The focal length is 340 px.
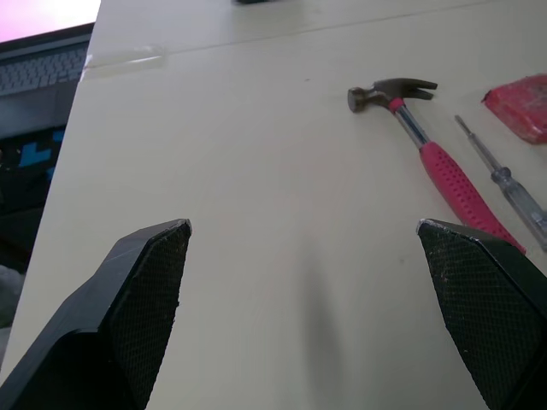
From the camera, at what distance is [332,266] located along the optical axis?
8.41 inches

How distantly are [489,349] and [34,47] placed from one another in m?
0.903

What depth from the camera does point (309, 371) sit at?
18.2 cm

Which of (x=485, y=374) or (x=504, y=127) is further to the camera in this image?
(x=504, y=127)

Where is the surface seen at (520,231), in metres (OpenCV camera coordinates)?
(0.162, 0.019, 0.219)

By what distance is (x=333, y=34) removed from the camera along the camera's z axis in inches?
13.76

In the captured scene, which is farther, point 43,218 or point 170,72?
point 170,72

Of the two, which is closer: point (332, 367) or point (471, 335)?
point (471, 335)

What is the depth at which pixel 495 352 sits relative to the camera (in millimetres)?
67

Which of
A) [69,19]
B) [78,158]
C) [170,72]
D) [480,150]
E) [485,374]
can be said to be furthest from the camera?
[69,19]

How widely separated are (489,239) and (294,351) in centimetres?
14.1

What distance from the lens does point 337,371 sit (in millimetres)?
180

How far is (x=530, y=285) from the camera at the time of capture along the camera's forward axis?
0.062 metres

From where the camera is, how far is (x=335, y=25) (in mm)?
359

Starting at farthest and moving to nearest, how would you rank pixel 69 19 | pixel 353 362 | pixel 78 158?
pixel 69 19 > pixel 78 158 > pixel 353 362

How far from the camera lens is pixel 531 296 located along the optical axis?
0.195 ft

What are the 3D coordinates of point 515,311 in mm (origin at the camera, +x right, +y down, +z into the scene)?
(45, 20, 62)

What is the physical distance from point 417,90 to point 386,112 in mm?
35

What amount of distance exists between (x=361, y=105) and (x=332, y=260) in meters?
0.140

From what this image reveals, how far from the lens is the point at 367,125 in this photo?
27.7cm

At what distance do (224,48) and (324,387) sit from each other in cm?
32.6

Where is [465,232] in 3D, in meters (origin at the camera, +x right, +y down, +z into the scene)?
(0.047, 0.007, 0.082)

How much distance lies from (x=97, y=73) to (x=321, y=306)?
1.099 ft
